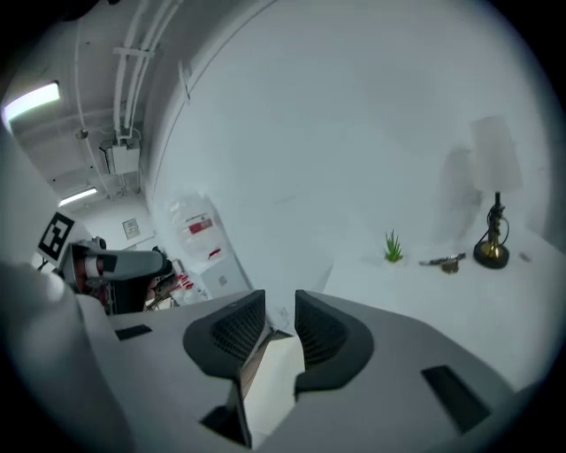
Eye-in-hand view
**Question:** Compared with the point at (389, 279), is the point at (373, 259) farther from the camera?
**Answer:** yes

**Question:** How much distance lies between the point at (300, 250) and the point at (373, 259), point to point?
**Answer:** ~31.3 centimetres

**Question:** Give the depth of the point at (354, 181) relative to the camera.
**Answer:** ~40.6 centimetres

